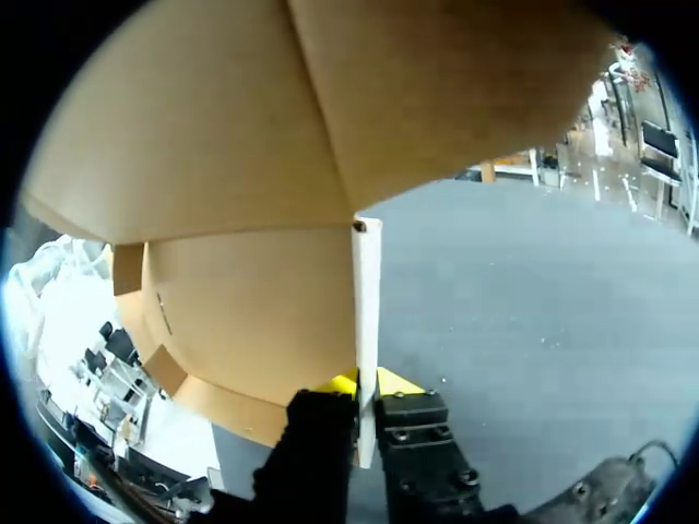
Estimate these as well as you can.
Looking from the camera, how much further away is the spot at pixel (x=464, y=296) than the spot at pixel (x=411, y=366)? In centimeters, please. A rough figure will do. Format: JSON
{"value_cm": 4}
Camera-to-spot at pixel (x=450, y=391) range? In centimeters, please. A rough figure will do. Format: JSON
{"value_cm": 17}
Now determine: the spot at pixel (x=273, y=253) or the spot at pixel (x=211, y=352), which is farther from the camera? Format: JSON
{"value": "spot at pixel (x=211, y=352)"}
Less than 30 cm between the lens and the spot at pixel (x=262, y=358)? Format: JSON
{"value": true}
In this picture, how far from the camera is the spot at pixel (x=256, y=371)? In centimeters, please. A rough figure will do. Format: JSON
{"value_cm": 14}
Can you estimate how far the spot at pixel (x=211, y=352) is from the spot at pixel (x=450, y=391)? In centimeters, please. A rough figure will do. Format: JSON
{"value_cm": 20}
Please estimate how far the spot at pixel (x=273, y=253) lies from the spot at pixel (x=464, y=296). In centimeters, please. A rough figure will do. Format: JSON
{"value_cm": 21}
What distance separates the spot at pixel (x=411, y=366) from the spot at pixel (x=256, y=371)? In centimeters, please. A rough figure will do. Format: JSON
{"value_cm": 14}
